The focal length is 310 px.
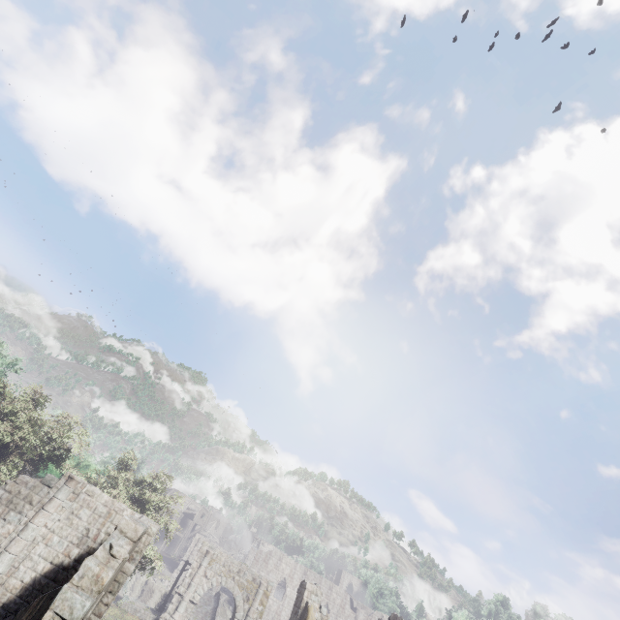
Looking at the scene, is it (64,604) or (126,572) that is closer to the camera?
(64,604)

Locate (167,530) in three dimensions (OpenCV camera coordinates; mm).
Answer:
(-11171, 17229, 24234)

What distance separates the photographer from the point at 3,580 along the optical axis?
47.1ft

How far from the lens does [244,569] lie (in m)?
28.8

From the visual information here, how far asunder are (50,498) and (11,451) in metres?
6.96

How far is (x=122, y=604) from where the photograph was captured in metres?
25.9

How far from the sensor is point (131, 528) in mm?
9594

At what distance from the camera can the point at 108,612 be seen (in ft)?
74.3

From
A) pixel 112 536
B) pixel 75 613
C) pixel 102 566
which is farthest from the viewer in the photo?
pixel 112 536

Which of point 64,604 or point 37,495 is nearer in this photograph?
point 64,604

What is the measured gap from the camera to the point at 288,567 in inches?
2152

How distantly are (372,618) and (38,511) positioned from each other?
62.0 m

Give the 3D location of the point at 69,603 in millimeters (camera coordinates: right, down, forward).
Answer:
(-5378, 6547, 6926)

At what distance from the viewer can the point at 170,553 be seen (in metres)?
59.4

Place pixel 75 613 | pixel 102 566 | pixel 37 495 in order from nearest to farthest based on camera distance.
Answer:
pixel 75 613
pixel 102 566
pixel 37 495

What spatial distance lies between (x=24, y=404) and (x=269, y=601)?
5288cm

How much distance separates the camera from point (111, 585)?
1204 cm

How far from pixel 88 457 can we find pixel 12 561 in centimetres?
1408

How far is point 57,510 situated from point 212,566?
18.2 metres

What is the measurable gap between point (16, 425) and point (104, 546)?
61.7ft

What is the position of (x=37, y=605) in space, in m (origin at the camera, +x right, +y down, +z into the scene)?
(-8.05, 8.73, 9.15)

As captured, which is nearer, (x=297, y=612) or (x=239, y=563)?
(x=297, y=612)

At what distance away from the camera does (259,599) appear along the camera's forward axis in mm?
27656
